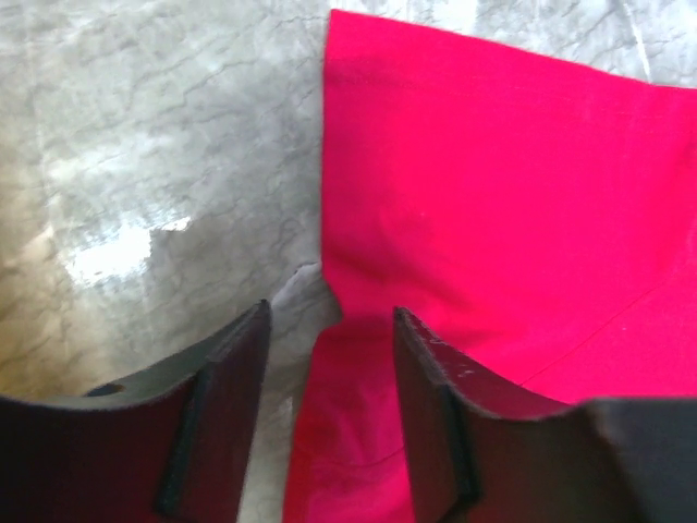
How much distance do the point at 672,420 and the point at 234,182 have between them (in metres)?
0.135

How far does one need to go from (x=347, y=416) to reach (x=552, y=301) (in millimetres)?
100

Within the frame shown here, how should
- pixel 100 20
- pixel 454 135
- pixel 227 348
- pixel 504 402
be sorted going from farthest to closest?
pixel 454 135
pixel 100 20
pixel 227 348
pixel 504 402

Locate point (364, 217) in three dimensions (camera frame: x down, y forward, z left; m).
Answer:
(-0.017, 0.157, -0.006)

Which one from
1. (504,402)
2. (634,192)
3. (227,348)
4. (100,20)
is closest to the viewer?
(504,402)

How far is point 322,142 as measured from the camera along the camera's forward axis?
0.494ft

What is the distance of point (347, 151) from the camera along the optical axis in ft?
0.502

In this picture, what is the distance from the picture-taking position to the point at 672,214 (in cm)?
19.3

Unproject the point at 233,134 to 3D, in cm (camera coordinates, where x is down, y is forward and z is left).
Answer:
(-4.4, 14.3, 3.8)

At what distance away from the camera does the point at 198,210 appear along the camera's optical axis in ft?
0.469

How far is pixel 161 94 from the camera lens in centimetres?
13.5

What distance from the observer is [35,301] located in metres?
0.133

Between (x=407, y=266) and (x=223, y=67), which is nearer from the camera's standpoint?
(x=223, y=67)

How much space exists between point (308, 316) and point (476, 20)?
0.129m

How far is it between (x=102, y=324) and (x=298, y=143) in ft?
0.293

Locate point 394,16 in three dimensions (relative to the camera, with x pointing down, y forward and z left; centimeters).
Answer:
(-8.9, 15.2, -1.7)

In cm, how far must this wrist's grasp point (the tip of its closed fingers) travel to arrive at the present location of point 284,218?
3.7

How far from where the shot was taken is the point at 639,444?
0.031 meters

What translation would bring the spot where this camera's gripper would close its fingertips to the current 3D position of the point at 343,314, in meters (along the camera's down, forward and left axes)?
(0.001, 0.012, -0.005)

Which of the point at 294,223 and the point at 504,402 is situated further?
the point at 294,223

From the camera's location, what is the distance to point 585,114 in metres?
0.176

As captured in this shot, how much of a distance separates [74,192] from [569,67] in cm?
19.0

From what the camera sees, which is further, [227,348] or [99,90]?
[99,90]

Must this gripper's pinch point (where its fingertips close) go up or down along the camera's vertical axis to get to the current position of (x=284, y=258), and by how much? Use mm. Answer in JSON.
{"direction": "up", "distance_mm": 20}

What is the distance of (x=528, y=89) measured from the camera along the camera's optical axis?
168 mm

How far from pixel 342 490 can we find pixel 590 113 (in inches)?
7.23

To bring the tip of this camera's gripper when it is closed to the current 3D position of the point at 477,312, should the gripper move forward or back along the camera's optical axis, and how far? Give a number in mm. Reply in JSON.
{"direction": "forward", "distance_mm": 24}
